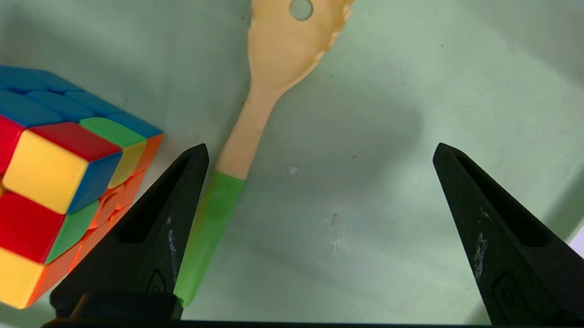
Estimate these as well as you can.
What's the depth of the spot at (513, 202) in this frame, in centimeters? about 9.0 cm
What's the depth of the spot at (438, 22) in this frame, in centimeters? about 14.3 cm
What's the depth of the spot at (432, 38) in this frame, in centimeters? about 14.4 cm
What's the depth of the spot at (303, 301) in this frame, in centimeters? about 16.5 cm
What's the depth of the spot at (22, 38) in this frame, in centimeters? about 12.7 cm
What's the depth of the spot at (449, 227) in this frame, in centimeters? about 16.4 cm
